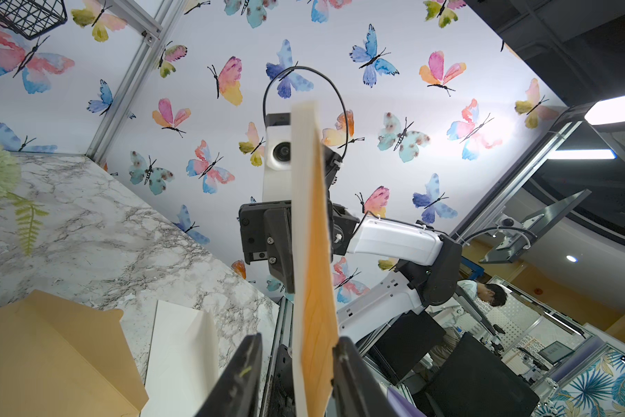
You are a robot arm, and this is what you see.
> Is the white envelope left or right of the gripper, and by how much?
Left: 19.2 cm
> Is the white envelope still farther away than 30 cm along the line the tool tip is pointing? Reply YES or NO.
NO
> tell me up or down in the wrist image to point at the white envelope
Down
